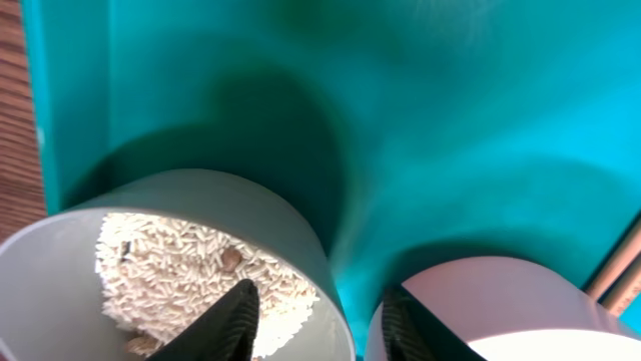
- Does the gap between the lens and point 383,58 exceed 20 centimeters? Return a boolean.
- false
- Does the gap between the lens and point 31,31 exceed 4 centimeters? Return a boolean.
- true
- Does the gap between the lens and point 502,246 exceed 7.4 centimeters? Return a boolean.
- true
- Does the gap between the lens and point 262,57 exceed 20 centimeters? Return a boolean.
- false
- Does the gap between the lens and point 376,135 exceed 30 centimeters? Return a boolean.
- false
